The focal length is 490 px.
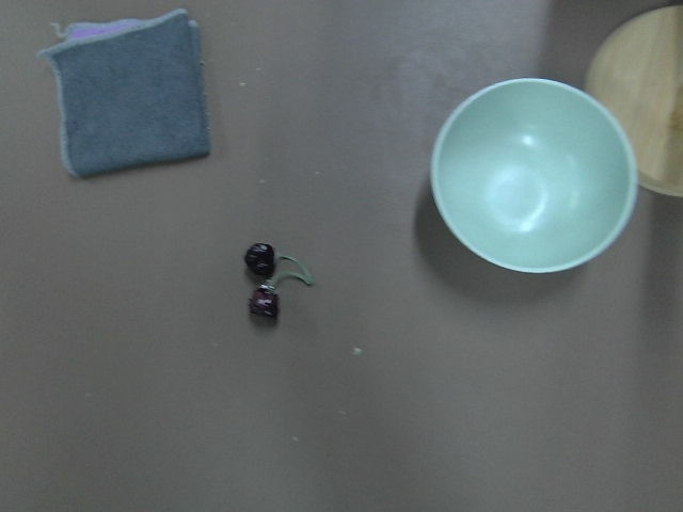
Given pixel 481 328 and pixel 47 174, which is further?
pixel 47 174

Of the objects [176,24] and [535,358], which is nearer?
[535,358]

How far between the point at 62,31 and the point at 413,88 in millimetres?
311

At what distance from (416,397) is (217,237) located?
0.670 feet

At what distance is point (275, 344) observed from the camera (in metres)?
0.393

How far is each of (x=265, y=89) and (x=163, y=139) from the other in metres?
0.093

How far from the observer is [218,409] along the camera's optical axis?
393mm

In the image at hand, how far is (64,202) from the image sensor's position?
0.418 metres

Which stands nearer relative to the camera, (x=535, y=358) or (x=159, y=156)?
(x=535, y=358)

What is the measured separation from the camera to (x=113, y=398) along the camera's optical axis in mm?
400

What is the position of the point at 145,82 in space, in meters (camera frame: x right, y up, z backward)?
(-0.165, 0.144, -0.412)

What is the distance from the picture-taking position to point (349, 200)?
398mm

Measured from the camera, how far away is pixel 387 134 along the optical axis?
400mm

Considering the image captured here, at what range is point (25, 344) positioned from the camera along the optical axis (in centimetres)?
41.0

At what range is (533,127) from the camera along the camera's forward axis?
371mm

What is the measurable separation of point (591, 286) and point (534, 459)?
0.138 meters

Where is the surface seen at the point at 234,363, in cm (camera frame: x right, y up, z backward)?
(-8.7, -8.7, -39.5)

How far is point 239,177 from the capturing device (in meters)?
0.408

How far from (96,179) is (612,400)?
0.448 metres

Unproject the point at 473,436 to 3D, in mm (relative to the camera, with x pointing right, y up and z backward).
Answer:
(99, -139, -376)

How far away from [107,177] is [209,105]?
0.106 meters
